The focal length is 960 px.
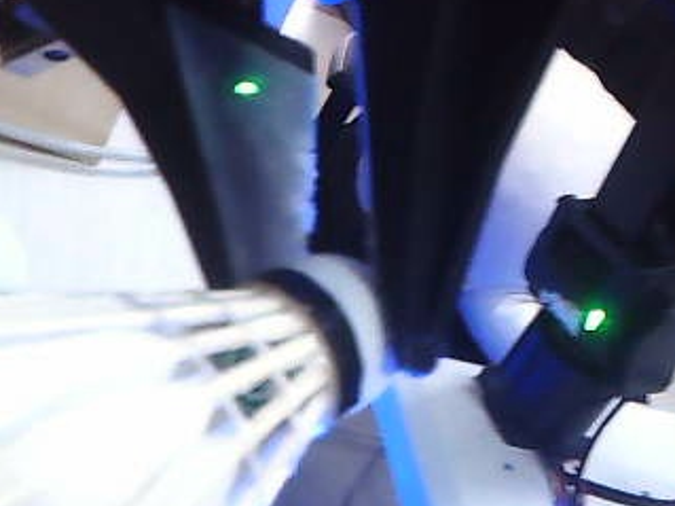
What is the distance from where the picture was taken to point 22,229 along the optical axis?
50.5 centimetres

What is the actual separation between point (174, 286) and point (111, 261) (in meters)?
0.05

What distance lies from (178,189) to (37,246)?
1.174ft

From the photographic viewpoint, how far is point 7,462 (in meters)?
0.10

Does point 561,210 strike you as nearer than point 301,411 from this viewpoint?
No

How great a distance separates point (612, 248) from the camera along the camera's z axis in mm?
465

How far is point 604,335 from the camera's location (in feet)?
1.59

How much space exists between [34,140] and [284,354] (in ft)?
1.49

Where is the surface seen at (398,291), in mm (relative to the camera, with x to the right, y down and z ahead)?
(9, 6, 149)

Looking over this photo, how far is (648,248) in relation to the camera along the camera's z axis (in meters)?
0.46

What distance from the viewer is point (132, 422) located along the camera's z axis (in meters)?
0.11

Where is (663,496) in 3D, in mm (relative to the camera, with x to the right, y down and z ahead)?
(177, 132, 542)

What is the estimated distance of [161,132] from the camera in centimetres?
16.9

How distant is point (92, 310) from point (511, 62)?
8.1 cm

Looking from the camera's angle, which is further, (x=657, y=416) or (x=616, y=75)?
(x=616, y=75)

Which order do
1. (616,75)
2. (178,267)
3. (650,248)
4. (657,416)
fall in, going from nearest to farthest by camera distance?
(650,248) → (178,267) → (657,416) → (616,75)

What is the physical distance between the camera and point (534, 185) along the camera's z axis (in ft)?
3.35
